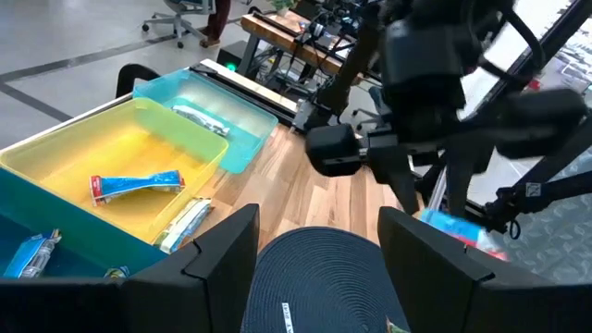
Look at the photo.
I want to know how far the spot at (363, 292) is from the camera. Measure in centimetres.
49.4 centimetres
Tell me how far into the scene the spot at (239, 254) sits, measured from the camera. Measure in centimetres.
7.7 centimetres
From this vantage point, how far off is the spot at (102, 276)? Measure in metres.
0.345 metres
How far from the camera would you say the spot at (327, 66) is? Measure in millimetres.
1695 millimetres
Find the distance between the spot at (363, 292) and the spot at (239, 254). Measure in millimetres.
472 millimetres
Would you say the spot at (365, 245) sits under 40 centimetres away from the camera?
no
